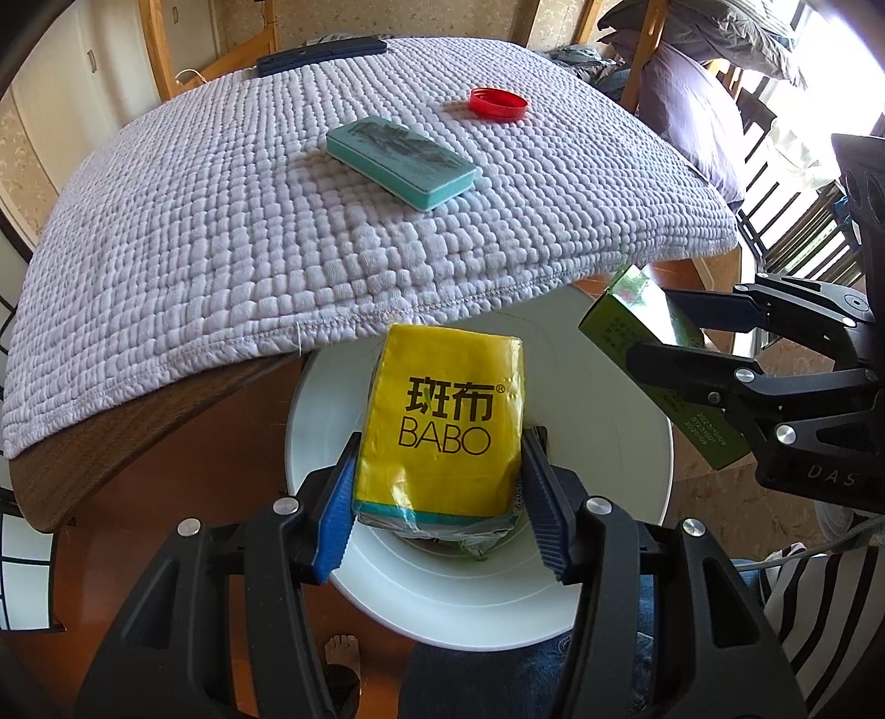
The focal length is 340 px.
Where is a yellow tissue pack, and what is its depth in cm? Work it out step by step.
Position in the image: (442, 426)
Edge pixels: (363, 428), (521, 438)
Apparent size = √((521 - 363)² + (438 - 428)²) = 158 px
Physical size ≈ 5.0 cm
Distance = focal length · physical size / apparent size = 340 · 5.0 / 158 = 10.8 cm
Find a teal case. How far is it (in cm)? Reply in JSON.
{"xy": [401, 160], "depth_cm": 15.3}
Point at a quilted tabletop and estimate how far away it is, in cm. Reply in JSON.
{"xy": [221, 232], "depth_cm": 14.3}
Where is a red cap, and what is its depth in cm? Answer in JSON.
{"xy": [498, 103], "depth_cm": 22.3}
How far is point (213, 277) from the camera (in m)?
0.13
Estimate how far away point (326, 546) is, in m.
0.07
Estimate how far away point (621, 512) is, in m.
0.07
